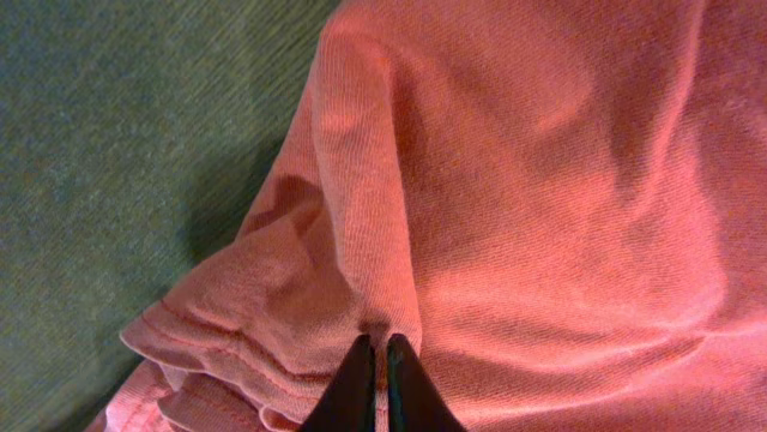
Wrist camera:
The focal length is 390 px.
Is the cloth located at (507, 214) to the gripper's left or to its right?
Right, I think.

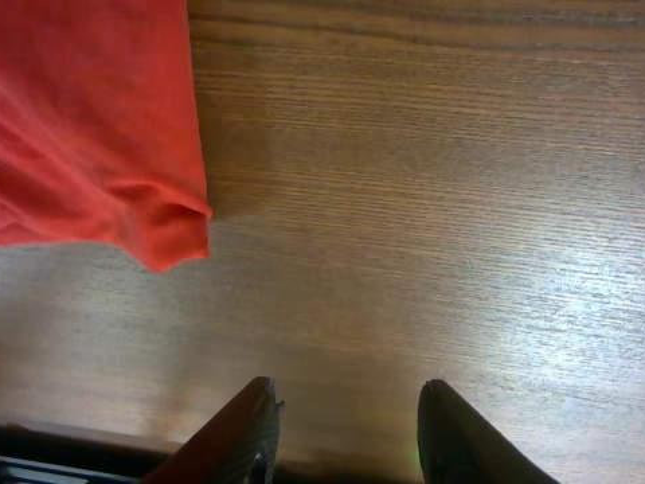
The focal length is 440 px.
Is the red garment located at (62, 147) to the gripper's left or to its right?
Left, I think.

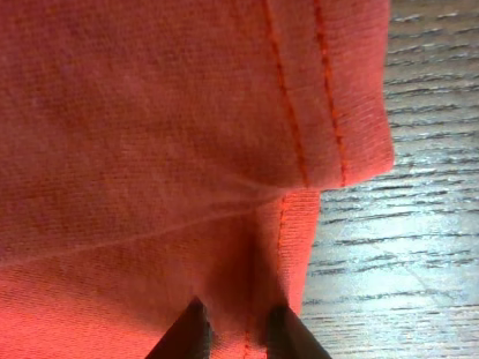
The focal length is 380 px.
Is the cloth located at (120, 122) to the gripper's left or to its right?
Left, I think.

